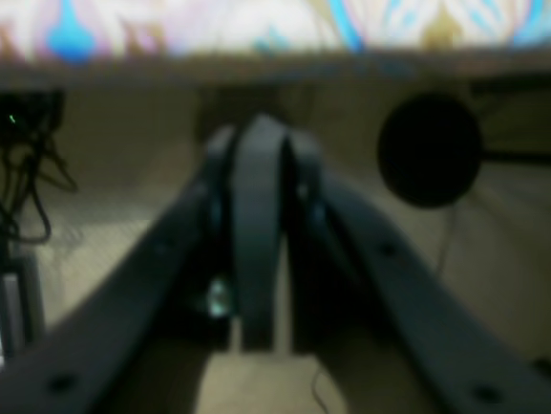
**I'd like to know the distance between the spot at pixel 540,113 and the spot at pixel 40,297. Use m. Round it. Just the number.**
0.99

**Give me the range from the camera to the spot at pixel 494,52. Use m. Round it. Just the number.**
0.19

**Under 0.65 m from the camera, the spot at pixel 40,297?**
No.

